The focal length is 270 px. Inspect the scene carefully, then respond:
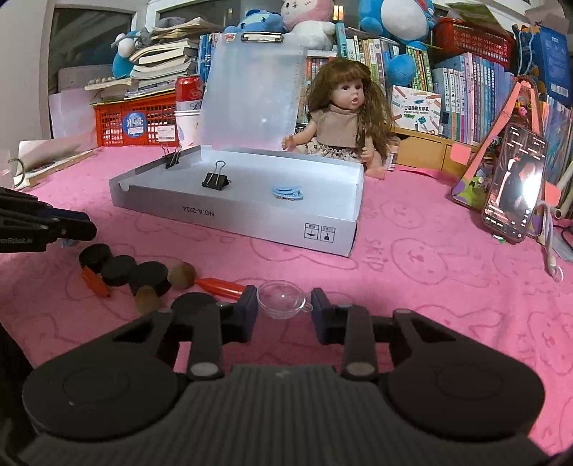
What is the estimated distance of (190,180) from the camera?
0.38m

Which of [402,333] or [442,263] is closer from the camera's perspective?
[402,333]

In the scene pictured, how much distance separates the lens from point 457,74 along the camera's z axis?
0.43 metres

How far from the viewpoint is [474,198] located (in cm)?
35.9

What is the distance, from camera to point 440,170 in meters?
0.52

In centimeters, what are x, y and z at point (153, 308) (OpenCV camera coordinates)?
(-8.4, 5.1, 15.1)

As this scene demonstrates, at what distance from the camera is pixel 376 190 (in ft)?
1.31

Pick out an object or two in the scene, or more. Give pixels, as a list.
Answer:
- clear plastic dome (281, 299)

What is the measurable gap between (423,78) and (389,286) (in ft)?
1.85

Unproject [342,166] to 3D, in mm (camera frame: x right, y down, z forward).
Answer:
(95, -100, 416)

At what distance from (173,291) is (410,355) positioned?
16.6cm

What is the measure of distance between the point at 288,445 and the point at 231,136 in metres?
0.57

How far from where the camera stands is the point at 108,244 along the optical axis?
8.86 inches

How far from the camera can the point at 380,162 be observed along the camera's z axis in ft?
1.56

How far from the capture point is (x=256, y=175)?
0.41 m

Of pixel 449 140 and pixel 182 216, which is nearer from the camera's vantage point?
pixel 182 216

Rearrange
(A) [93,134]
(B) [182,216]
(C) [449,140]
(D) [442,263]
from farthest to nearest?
(A) [93,134] → (C) [449,140] → (B) [182,216] → (D) [442,263]

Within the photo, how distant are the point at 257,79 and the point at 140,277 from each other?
51.6cm
